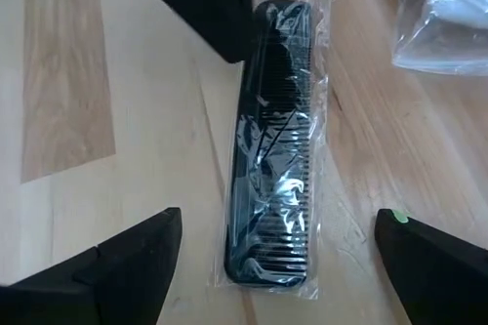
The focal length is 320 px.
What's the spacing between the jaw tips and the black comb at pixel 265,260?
0.015 m
